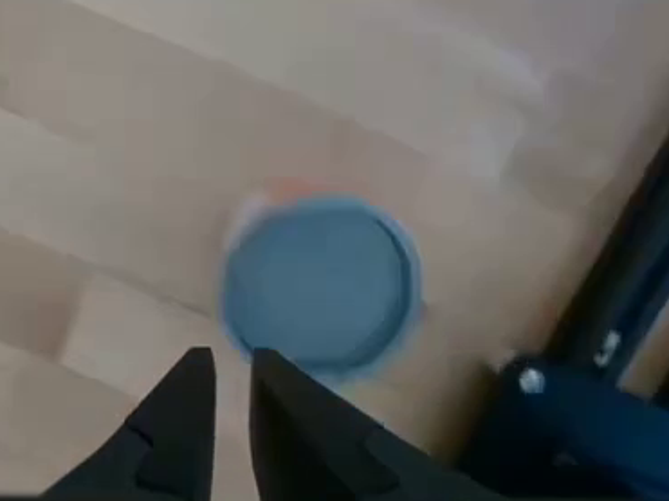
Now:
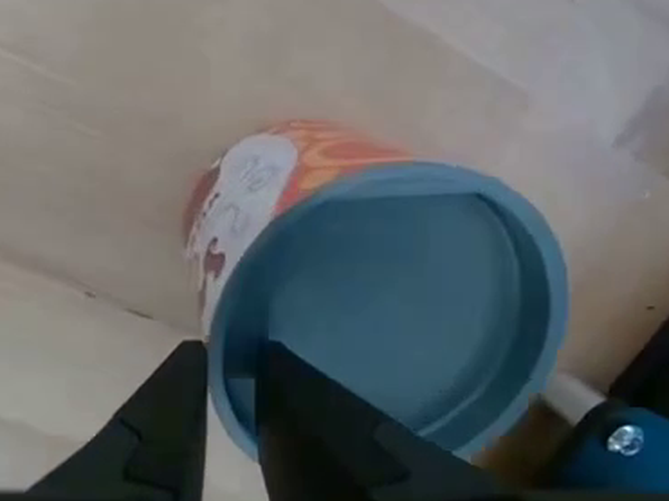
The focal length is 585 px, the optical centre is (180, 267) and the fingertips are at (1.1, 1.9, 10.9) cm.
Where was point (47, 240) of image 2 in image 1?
[135, 265]
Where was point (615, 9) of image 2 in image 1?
[476, 98]
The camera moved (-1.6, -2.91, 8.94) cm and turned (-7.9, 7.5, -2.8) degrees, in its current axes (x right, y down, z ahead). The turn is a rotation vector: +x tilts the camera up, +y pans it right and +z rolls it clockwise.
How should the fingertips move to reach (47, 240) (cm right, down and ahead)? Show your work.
Same point in image 1: (135, 265)
Lens distortion: small
Corrected for the turn = (135, 265) rotated by (7.9, -7.5, 2.8) degrees = (58, 179)
Shift in y = 179 − 240 = -61 px
Pixels from centre = 179 − 267 = -88 px
Depth = (focal length × move down − pixels from centre × move ahead) ÷ shift = (585 × (-2.91) − (-88) × 8.94) ÷ (-61) = (-1702.35 − (-786.72)) ÷ (-61) = -915.63 ÷ (-61) = 15.0 cm
Right of the camera = (x − centre x) × depth ÷ focal length = (47 − 180) × 15.0 ÷ 585 = -3.4 cm
Down from the camera = (y − centre y) × depth ÷ focal length = (240 − 267) × 15.0 ÷ 585 = -0.7 cm
Offset = (right, down, depth) − fingertips = (-3.4, -0.7, 15.0) − (1.1, 1.9, 10.9) = (-4.5, -2.6, 4.1) cm
Is that point where the fingertips would close? no
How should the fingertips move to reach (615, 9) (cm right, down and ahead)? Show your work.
Same point in image 1: (476, 98)
Lens distortion: small
Corrected for the turn = (476, 98) rotated by (7.9, -7.5, 2.8) degrees = (406, 32)
Shift in x = 406 − 615 = -209 px
Pixels from centre = 406 − 180 = 226 px
Depth = (focal length × move right − pixels from centre × move ahead) ÷ shift = (585 × (-1.6) − 226 × 8.94) ÷ (-209) = (-936 − 2020.44) ÷ (-209) = -2956.44 ÷ (-209) = 14.1 cm
Right of the camera = (x − centre x) × depth ÷ focal length = (615 − 180) × 14.1 ÷ 585 = 10.5 cm
Down from the camera = (y − centre y) × depth ÷ focal length = (9 − 267) × 14.1 ÷ 585 = -6.2 cm
Offset = (right, down, depth) − fingertips = (10.5, -6.2, 14.1) − (1.1, 1.9, 10.9) = (9.4, -8.1, 3.2) cm
Is that point where the fingertips would close? no
